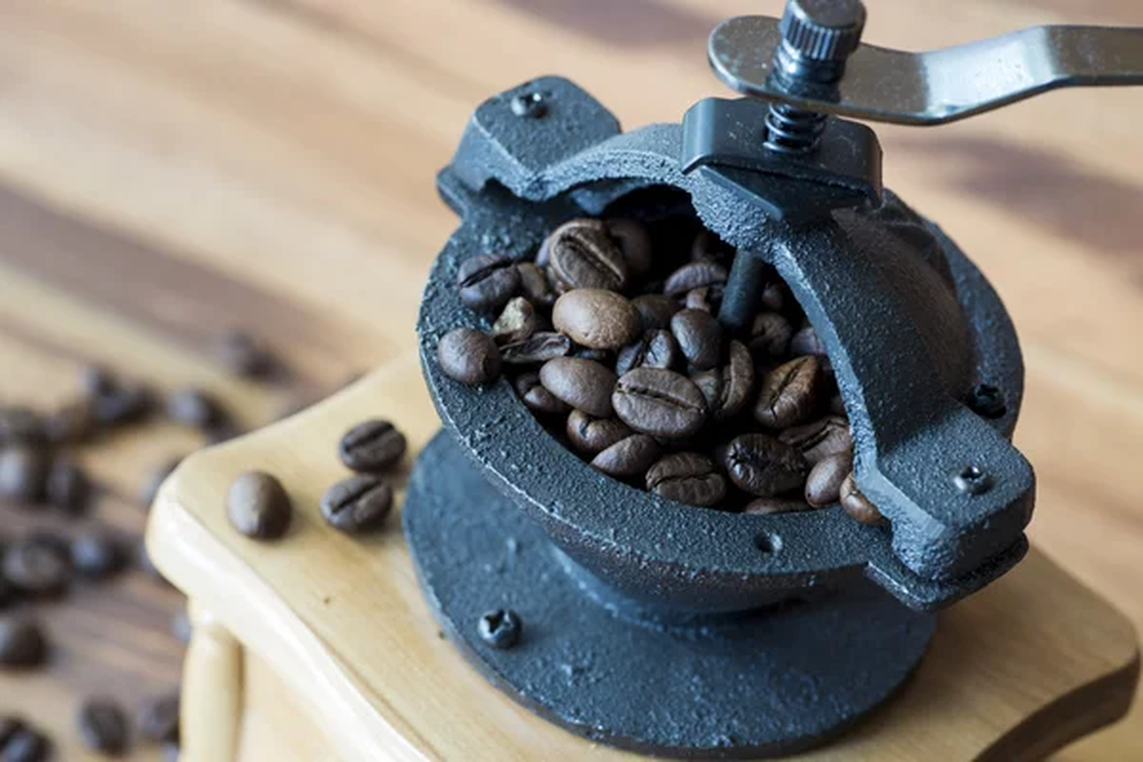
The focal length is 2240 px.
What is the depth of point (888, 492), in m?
0.25
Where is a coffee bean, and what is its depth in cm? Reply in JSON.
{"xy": [597, 319], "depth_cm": 26.1}
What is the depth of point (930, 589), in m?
0.25
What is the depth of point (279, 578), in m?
0.29
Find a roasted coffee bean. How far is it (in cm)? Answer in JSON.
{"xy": [660, 402], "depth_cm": 25.7}
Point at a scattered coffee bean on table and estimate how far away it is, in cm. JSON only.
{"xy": [258, 505], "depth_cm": 29.4}
